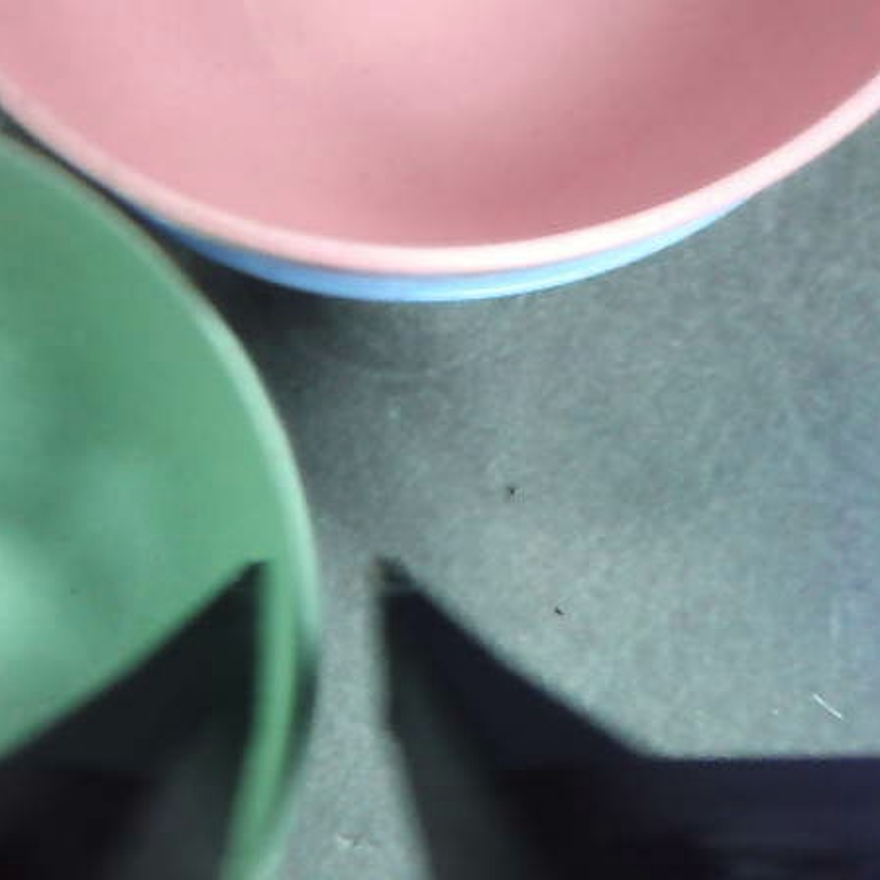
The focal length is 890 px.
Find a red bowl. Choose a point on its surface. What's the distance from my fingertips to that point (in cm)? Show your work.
Where the fingertips would meet: at (328, 624), depth ≈ 12.3 cm
Red bowl: at (425, 77), depth ≈ 18.6 cm
Forward = object depth - fingertip depth = 18.6 - 12.3 = 6.3 cm
Right of the fingertips ≈ 2.1 cm
Down from the fingertips ≈ -9.9 cm
Total distance = √(forward² + right² + down²) = √(6.3² + 2.1² + (-9.9)²) = 11.9 cm
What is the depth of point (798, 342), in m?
0.196
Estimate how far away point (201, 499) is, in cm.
16.9
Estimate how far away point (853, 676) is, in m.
0.189
